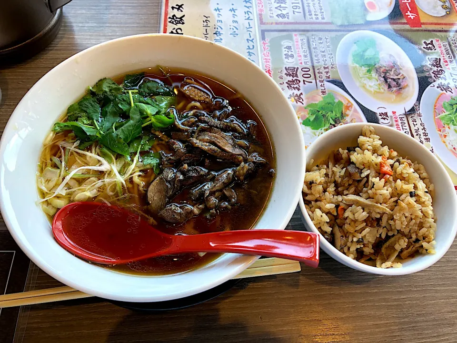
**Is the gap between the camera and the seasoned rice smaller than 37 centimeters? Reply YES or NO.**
YES

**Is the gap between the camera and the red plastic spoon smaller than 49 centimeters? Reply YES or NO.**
YES

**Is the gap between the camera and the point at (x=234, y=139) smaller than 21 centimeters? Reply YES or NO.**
NO

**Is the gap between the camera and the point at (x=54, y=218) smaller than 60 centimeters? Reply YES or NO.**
YES

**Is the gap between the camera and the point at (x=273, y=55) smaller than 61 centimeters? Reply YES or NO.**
YES

